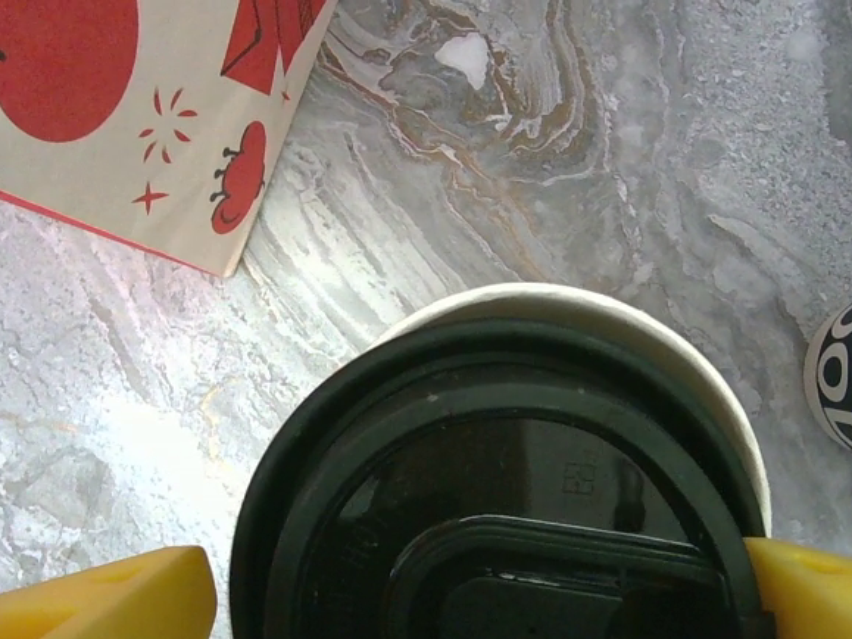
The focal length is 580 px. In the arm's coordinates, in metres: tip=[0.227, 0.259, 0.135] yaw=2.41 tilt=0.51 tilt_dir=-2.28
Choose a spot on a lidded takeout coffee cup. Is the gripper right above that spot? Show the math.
Lidded takeout coffee cup: at (492, 488)
Spot straight below the gripper: (470, 571)
Gap right in the image ~ 0.004 m
Gap up in the image ~ 0.015 m
Image right, in the arm's axes = (cos(yaw), sin(yaw)) = (cos(2.41), sin(2.41)) = (-0.744, 0.668)
Image up, in the arm's axes = (-sin(yaw), cos(yaw)) = (-0.668, -0.744)
Move = gap right * image right + gap up * image up = 0.004 * (-0.744, 0.668) + 0.015 * (-0.668, -0.744) = (-0.013, -0.008) m
Goal = tip + move = (0.227, 0.259) + (-0.013, -0.008) = (0.214, 0.251) m
Distance to move = sqrt((-0.013)**2 + (-0.008)**2) = 0.015 m
Lined up (within 0.02 m)? 0.015 < 0.02, so yes
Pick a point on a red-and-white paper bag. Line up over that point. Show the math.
Red-and-white paper bag: at (124, 105)
Spot straight below the gripper: (470, 571)
Gap right in the image ~ -0.075 m
Gap up in the image ~ 0.094 m
Image right, in the arm's axes = (cos(yaw), sin(yaw)) = (cos(2.41), sin(2.41)) = (-0.744, 0.668)
Image up, in the arm's axes = (-sin(yaw), cos(yaw)) = (-0.668, -0.744)
Move = gap right * image right + gap up * image up = -0.075 * (-0.744, 0.668) + 0.094 * (-0.668, -0.744) = (-0.007, -0.120) m
Goal = tip + move = (0.227, 0.259) + (-0.007, -0.120) = (0.220, 0.139) m
Distance to move = sqrt((-0.007)**2 + (-0.120)**2) = 0.120 m
Lined up already (within 0.02 m)? 0.120 >= 0.02, so no
